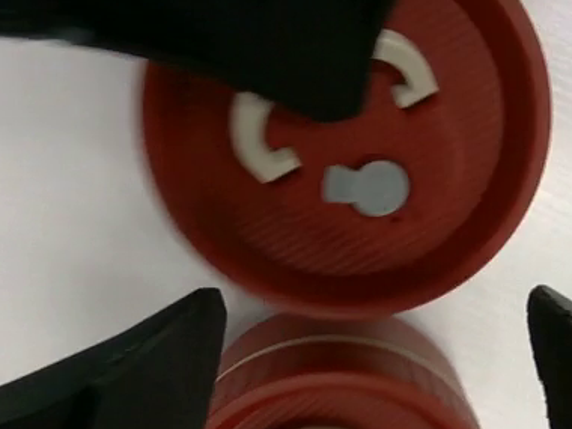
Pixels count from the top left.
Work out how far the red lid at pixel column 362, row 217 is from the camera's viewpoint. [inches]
6.7 inches.
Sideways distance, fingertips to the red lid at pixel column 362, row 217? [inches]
Left by 0.1 inches.
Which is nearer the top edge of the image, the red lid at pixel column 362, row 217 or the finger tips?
The red lid at pixel column 362, row 217.
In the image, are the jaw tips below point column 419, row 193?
Yes.
